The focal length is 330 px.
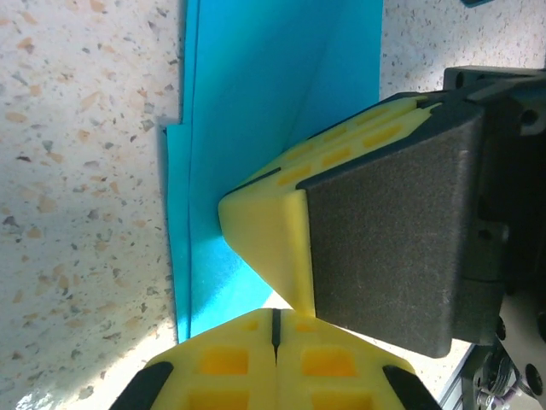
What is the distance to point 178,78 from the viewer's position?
0.092m

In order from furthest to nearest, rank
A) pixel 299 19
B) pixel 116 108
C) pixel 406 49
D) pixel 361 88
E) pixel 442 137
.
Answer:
pixel 406 49
pixel 361 88
pixel 299 19
pixel 116 108
pixel 442 137

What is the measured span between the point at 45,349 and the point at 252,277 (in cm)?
6.2

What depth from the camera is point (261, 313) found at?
0.280ft

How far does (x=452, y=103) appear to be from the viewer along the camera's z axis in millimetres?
72

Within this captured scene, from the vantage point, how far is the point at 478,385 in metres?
0.281

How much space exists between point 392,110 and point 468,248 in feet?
0.133

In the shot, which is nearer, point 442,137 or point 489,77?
point 442,137

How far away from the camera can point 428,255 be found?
7.0 centimetres

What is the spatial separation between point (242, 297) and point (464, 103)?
0.088 m

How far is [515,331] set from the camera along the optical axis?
0.082m

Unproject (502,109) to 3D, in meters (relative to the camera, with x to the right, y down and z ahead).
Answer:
(0.044, -0.018, 0.063)

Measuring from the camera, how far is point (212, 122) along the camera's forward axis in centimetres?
9.9

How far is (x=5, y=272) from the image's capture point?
0.073 metres

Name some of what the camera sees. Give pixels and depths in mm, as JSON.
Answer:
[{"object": "paper", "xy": [256, 102], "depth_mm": 108}]

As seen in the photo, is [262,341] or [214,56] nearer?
[262,341]

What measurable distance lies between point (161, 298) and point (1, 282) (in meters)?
0.038

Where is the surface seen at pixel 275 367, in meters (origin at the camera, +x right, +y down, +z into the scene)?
(0.000, 0.030, 0.062)
